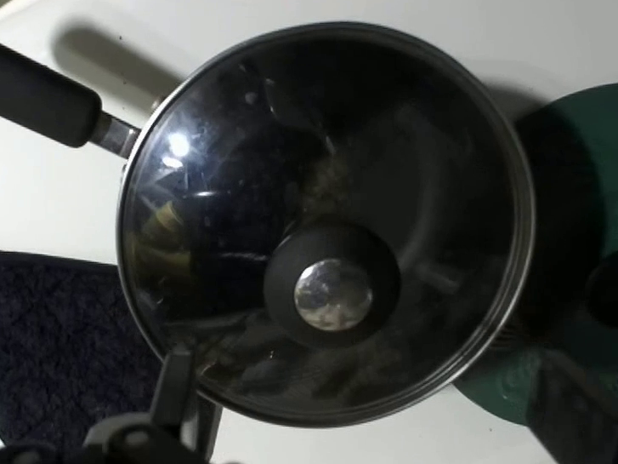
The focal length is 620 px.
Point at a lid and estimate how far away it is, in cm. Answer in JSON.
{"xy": [326, 234], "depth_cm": 22.8}
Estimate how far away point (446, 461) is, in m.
0.475
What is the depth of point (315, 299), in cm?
22.8
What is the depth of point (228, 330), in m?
0.299
